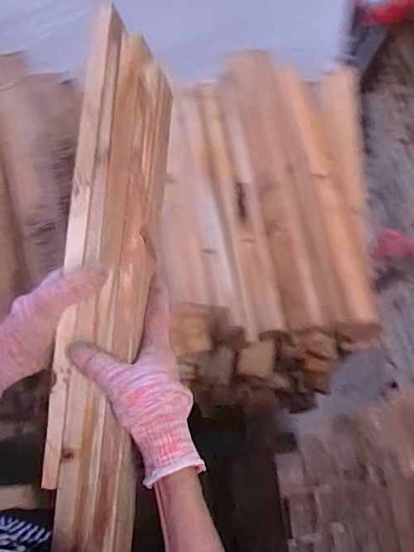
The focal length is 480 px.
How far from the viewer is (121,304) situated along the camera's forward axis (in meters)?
0.441

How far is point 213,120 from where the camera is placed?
842 millimetres

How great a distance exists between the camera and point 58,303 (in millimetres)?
436

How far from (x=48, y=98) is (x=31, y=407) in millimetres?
624

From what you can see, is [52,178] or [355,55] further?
[355,55]

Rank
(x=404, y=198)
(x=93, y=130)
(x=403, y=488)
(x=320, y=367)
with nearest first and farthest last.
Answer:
(x=403, y=488) → (x=93, y=130) → (x=320, y=367) → (x=404, y=198)

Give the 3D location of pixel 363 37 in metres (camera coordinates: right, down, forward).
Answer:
(0.642, -0.978, 2.065)

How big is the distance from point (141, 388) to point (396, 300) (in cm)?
179.8

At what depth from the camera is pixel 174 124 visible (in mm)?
872

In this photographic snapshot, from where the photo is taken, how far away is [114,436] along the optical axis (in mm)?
432

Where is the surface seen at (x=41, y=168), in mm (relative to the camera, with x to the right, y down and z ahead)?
(-273, -177, 798)

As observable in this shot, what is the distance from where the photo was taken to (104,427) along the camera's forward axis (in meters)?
0.434

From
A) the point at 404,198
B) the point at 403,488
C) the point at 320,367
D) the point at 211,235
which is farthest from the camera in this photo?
the point at 404,198

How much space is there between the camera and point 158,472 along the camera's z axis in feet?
1.290

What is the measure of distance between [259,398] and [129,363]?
2.256 feet

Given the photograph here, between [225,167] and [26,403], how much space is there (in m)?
0.643

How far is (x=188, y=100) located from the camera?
2.945 ft

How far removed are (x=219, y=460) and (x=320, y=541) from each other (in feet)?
2.415

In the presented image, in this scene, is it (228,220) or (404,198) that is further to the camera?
(404,198)

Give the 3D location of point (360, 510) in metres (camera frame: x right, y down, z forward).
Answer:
(0.153, 0.234, 0.477)

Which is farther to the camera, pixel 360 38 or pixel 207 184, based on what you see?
pixel 360 38

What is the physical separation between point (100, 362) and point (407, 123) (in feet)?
6.010

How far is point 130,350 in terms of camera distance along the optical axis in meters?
0.443
